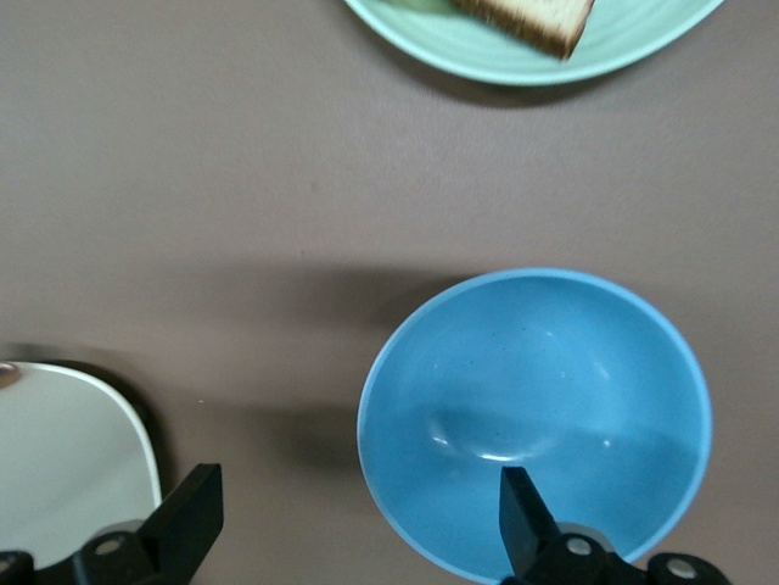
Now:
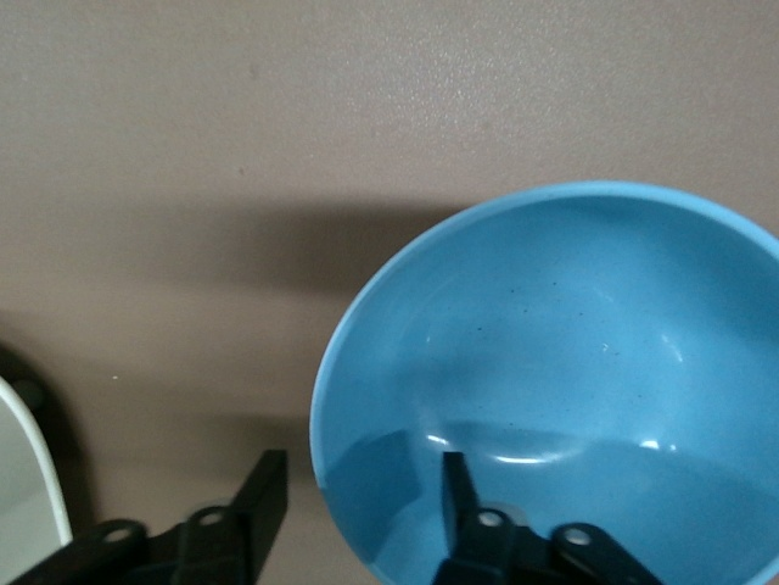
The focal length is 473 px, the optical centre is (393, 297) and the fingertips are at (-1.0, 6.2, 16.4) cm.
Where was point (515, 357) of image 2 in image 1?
[498, 381]
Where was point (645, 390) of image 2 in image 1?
[591, 402]
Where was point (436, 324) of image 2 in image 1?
[441, 358]
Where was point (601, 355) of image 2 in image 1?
[560, 379]
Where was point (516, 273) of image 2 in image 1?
[496, 323]
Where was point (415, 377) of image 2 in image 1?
[426, 395]
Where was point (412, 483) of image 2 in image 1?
[425, 471]
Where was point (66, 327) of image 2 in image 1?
[168, 363]
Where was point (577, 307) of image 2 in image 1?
[541, 346]
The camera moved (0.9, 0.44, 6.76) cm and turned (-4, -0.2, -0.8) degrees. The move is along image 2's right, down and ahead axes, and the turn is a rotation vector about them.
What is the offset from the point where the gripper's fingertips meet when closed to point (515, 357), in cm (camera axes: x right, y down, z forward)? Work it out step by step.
Same point in image 1: (498, 381)
Lens distortion: small
With the camera's turn undone = (498, 381) rotated by (4, 0.2, 0.8) degrees = (498, 349)
Disparity in x = 498 − 515 = -17 px
Pixels from centre = 498 − 393 = 105 px
Depth = (focal length × move right − pixels from centre × move ahead) / disparity = (473 × 0.9 − 105 × 6.76) / (-17) = (425.7 − 709.8) / (-17) = -284.1 / (-17) = 16.7 cm
Right of the camera = (x − centre x) × depth / focal length = (515 − 393) × 16.7 / 473 = 4.3 cm
Down from the camera = (y − centre y) × depth / focal length = (357 − 297) × 16.7 / 473 = 2.1 cm
Offset = (right, down, depth) − fingertips = (4.3, 2.1, 16.7) − (-1.0, 6.2, 16.4) = (5.3, -4.1, 0.3) cm
Between the fingers? no
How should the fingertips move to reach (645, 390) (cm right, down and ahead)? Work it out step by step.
Same point in image 1: (591, 402)
Lens distortion: small
With the camera's turn undone = (591, 402) rotated by (4, 0.2, 0.8) degrees = (589, 371)
Disparity in x = 589 − 645 = -56 px
Pixels from centre = 589 − 393 = 196 px
Depth = (focal length × move right − pixels from centre × move ahead) / disparity = (473 × 0.9 − 196 × 6.76) / (-56) = (425.7 − 1324.96) / (-56) = -899.26 / (-56) = 16.1 cm
Right of the camera = (x − centre x) × depth / focal length = (645 − 393) × 16.1 / 473 = 8.6 cm
Down from the camera = (y − centre y) × depth / focal length = (390 − 297) × 16.1 / 473 = 3.2 cm
Offset = (right, down, depth) − fingertips = (8.6, 3.2, 16.1) − (-1.0, 6.2, 16.4) = (9.6, -3.0, -0.3) cm
Between the fingers? no
